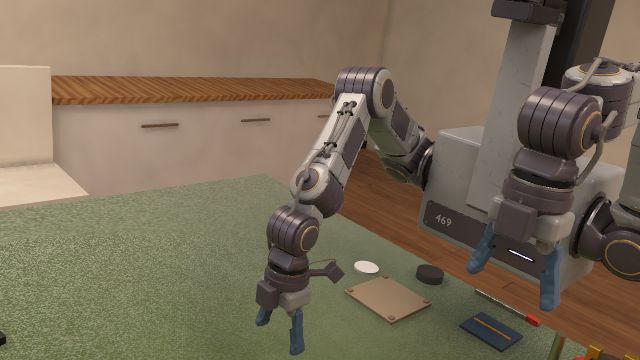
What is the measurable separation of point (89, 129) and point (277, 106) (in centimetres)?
119.8

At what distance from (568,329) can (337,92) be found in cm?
228.9

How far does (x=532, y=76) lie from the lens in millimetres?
801

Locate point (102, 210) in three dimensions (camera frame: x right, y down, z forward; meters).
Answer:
(-0.574, 0.080, 1.371)

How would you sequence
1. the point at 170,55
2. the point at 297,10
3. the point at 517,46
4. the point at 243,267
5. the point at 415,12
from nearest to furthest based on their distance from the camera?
the point at 517,46, the point at 243,267, the point at 170,55, the point at 297,10, the point at 415,12

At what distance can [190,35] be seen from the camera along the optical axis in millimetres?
3633

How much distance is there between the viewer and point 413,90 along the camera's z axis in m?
4.820

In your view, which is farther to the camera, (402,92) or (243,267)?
(402,92)

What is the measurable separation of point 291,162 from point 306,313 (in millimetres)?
2633

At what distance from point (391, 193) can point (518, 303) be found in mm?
1557

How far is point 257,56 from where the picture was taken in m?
4.070

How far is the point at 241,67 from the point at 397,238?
1.791 meters

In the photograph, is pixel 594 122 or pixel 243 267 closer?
pixel 594 122

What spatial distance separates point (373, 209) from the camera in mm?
3751

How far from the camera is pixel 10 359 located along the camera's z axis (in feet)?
2.694

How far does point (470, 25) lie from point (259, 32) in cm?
175.0

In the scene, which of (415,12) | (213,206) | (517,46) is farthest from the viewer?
(415,12)

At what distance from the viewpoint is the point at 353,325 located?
1040 mm

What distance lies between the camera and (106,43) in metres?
3.270

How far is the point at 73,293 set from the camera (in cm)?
100.9

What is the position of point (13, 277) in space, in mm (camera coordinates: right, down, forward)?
(-607, 193, 1030)

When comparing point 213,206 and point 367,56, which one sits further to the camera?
point 367,56

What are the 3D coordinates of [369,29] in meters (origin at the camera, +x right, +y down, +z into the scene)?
(0.458, -1.392, 4.807)
